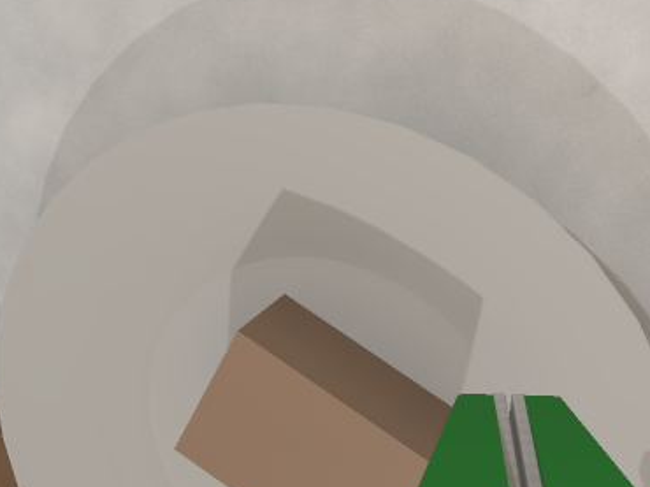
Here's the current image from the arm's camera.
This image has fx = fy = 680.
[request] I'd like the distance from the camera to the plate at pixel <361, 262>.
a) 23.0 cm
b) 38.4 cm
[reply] a
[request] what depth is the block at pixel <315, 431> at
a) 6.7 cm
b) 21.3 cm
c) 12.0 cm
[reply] b
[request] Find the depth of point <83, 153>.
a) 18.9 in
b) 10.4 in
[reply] b
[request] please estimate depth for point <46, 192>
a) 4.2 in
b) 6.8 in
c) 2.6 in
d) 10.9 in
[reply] d
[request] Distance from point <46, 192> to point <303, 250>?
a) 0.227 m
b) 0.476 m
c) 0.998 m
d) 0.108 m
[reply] d
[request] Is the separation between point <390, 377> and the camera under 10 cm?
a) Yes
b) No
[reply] b
